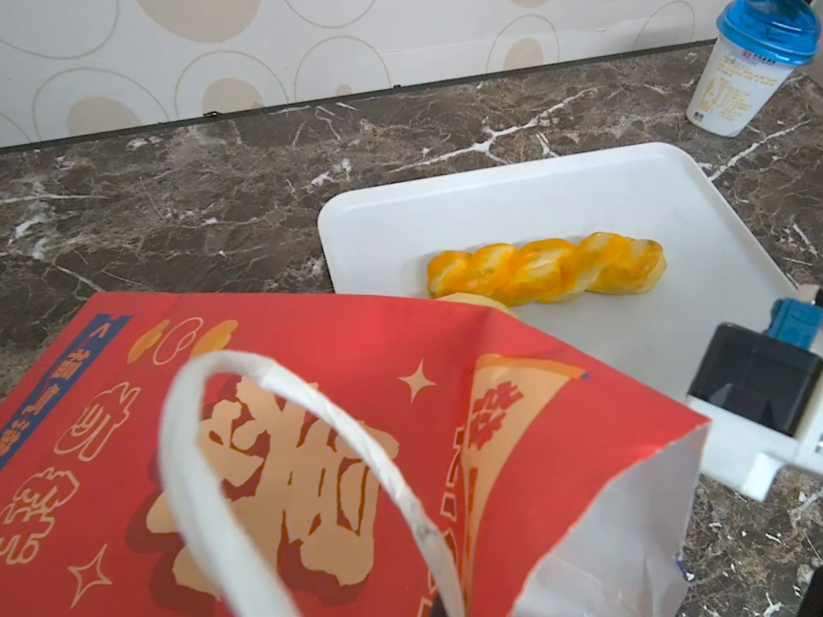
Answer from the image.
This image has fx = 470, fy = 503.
The actual length of the twisted braid bread at [550, 270] is close to 7.6 inches.
As for the twisted braid bread at [550, 270] and the blue-lidded cup at [765, 24], the farther away is the blue-lidded cup.
Relative to the camera, the white tray at [639, 191] sits at a depth of 18.3 inches.
